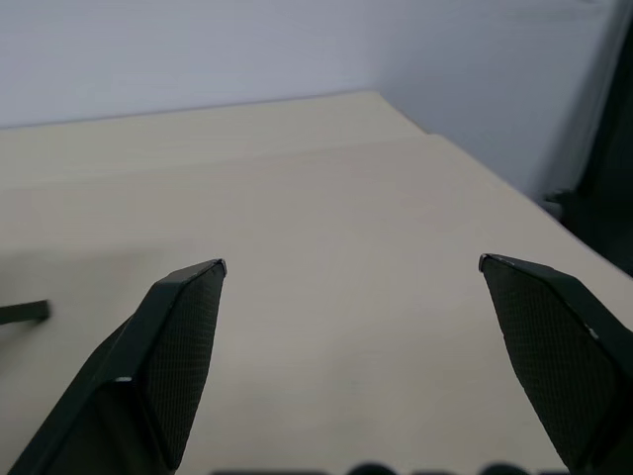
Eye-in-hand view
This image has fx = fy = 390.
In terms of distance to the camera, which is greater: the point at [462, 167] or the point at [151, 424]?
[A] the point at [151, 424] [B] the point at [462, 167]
B
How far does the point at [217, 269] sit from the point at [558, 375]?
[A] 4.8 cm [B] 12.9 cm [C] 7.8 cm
C
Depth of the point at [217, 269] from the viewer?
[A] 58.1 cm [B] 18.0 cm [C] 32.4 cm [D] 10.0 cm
D
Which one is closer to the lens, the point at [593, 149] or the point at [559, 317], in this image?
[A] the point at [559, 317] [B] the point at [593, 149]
A
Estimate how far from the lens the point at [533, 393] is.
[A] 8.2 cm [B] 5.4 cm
A
